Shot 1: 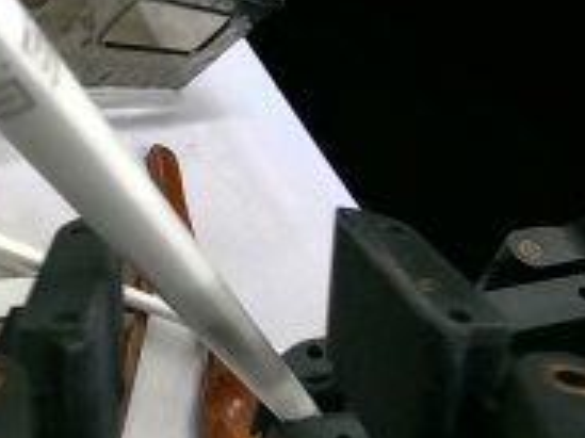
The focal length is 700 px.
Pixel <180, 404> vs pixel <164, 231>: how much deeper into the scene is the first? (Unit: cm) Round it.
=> 19 cm
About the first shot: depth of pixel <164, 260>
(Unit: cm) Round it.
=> 7 cm
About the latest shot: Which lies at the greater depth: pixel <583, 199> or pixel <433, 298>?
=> Pixel <583, 199>
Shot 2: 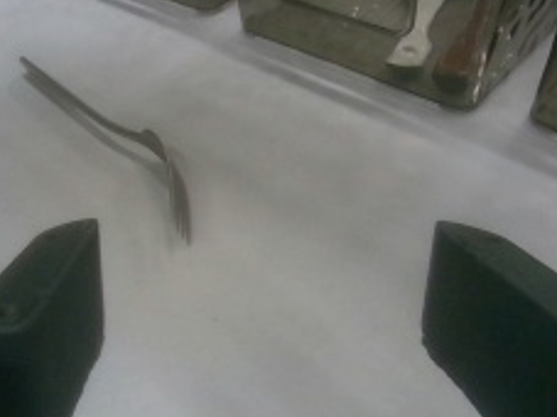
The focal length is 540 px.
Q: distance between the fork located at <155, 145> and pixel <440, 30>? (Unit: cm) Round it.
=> 14 cm
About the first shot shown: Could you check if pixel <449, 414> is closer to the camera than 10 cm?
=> Yes
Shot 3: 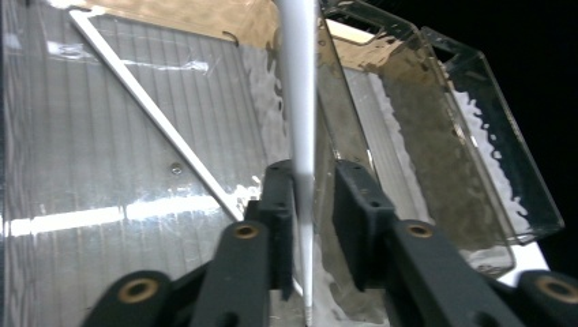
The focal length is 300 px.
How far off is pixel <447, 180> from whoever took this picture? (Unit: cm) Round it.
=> 31 cm
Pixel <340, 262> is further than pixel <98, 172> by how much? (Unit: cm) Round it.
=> 5 cm
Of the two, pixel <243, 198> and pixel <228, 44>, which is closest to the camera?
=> Pixel <243, 198>
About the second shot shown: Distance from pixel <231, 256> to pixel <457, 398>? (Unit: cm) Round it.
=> 10 cm
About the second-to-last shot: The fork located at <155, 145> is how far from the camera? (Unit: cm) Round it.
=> 27 cm
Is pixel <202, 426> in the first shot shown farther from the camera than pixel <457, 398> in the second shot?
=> Yes
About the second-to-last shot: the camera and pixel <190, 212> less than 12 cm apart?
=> No
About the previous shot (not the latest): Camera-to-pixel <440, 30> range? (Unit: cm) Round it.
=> 24 cm
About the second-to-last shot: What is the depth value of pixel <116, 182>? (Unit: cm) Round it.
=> 25 cm
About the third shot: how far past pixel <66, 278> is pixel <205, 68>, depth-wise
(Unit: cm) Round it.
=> 9 cm
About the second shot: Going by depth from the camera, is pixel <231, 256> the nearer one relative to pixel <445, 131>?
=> Yes
